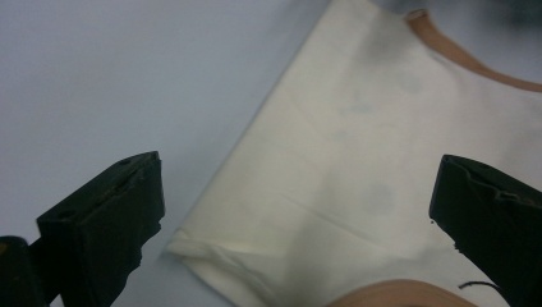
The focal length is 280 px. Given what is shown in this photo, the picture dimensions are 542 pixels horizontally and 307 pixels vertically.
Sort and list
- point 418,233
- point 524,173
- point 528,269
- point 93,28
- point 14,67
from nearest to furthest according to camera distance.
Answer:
point 528,269 → point 418,233 → point 524,173 → point 14,67 → point 93,28

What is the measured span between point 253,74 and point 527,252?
197mm

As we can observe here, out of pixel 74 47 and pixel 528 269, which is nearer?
pixel 528 269

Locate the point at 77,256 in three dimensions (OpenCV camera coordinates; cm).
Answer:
(-4.1, 2.2, 5.8)

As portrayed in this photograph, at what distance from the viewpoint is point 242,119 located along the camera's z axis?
0.201 meters

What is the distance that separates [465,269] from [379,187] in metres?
0.064

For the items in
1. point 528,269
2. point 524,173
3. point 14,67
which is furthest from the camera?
point 14,67

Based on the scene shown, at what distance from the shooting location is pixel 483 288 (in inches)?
5.98

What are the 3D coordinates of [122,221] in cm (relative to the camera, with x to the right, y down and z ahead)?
(-3.7, 1.7, 6.9)

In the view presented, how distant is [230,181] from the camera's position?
17.6cm

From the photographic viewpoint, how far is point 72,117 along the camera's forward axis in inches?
7.70

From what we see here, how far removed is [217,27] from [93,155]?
0.150 m

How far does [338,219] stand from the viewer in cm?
16.7

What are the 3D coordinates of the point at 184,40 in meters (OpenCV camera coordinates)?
(-0.075, -0.098, 0.240)

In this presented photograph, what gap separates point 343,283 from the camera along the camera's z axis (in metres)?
0.150

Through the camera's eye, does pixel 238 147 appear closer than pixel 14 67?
Yes

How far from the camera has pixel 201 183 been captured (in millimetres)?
175

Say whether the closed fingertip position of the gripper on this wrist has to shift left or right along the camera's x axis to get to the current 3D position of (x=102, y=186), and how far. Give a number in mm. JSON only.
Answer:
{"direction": "left", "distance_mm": 52}

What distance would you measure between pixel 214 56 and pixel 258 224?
0.145 meters

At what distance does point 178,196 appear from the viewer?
171 mm

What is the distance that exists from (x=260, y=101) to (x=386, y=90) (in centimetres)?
10.2

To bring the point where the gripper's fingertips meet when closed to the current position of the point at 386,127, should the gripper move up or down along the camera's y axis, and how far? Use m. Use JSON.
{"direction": "up", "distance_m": 0.027}

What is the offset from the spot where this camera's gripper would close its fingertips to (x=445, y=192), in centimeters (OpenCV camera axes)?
(4.2, 0.4, -3.2)

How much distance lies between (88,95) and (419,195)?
0.244m

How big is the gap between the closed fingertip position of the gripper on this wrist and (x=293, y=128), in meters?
0.089

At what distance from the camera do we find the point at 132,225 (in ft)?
0.241

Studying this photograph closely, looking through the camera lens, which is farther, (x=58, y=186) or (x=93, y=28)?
(x=93, y=28)
